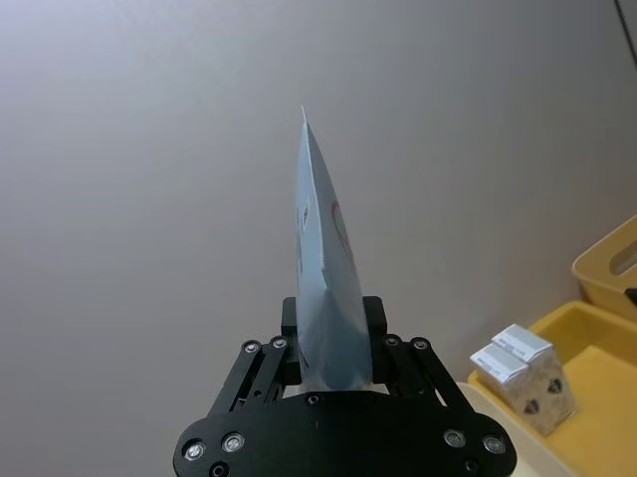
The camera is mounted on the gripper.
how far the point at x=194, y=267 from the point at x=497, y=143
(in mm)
They're about 365mm apart.
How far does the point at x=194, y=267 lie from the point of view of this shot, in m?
Looks like 0.409m.
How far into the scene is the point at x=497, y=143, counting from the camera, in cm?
The depth is 44.8cm.
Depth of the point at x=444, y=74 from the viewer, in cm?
Maybe 41.9cm.
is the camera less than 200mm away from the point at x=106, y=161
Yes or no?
No
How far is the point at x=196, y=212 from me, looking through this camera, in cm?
Maybe 39.8cm.
